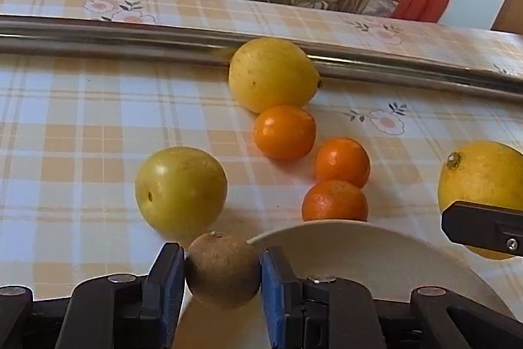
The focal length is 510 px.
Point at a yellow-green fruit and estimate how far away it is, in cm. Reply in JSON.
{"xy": [271, 72], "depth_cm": 32.6}
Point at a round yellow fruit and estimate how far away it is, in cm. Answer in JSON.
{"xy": [181, 187], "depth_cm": 23.8}
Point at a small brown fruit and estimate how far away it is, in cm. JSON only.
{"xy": [222, 265], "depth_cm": 13.3}
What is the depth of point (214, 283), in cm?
13.3
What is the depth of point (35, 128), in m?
0.300
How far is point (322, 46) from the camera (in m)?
0.398
